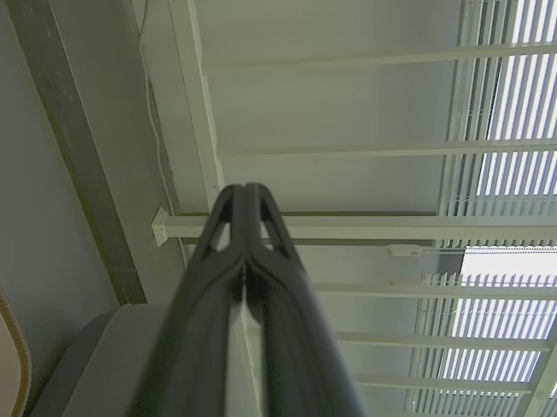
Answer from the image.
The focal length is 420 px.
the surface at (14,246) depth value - 59.9 cm
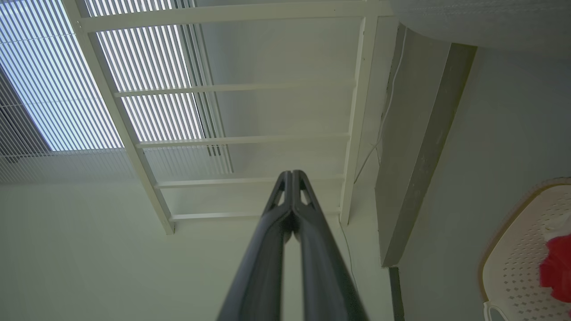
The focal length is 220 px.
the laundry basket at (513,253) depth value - 35.8 cm
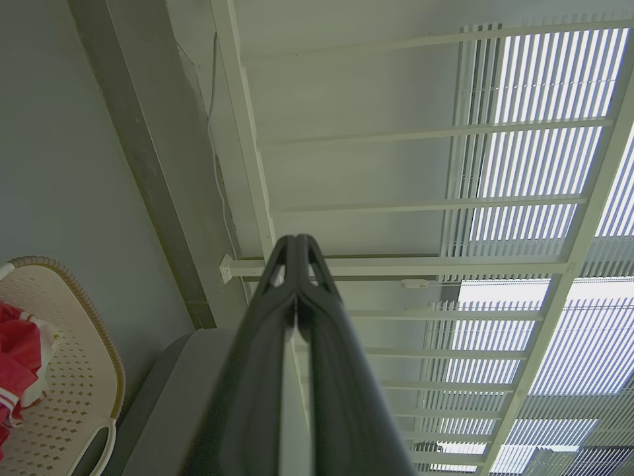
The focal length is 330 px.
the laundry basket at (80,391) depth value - 43.4 cm
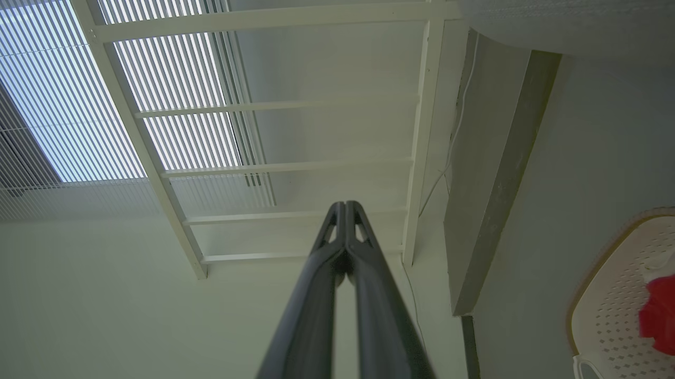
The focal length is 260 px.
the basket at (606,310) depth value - 36.5 cm
